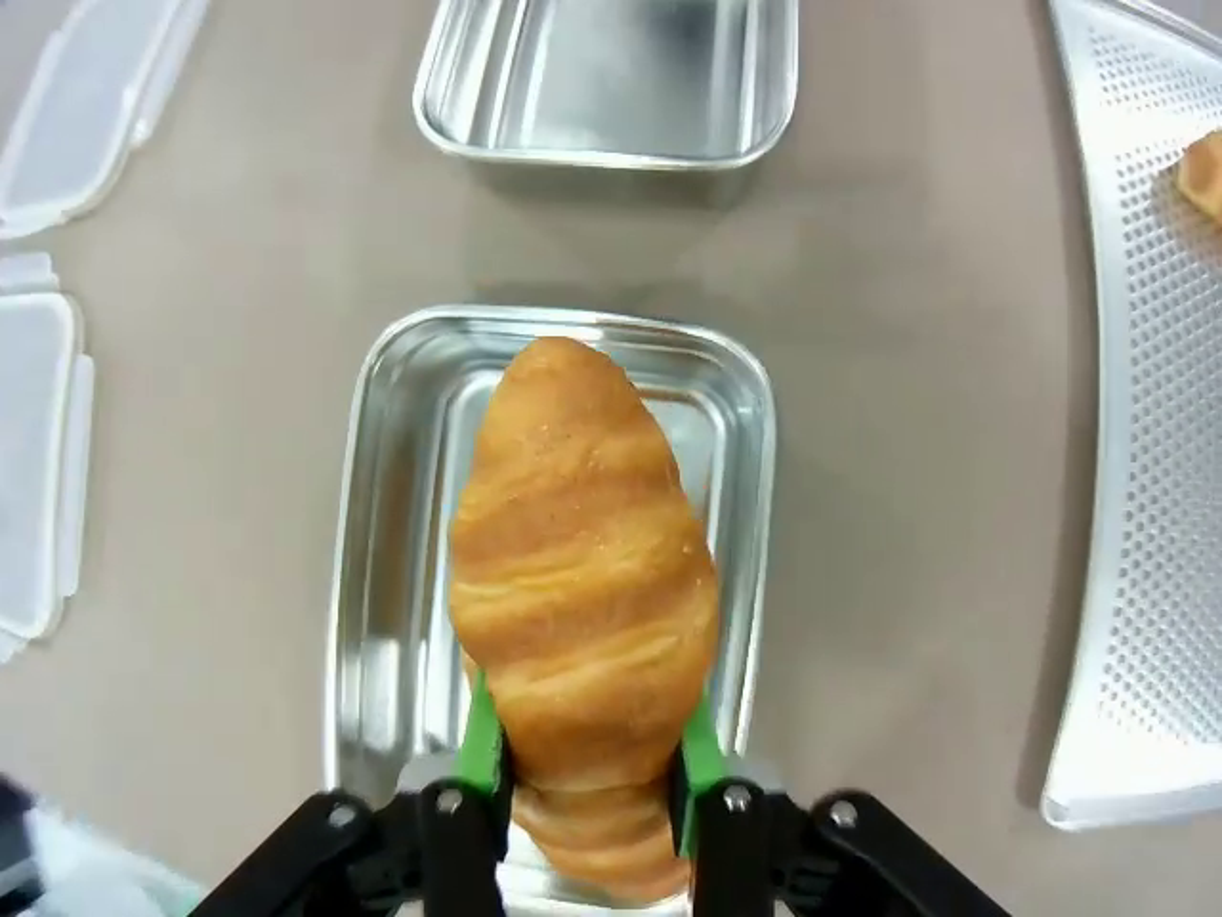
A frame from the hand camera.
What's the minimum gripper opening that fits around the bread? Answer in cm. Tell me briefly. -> Around 4.7 centimeters across.
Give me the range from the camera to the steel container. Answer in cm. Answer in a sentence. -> I'd estimate 22.1 centimeters.
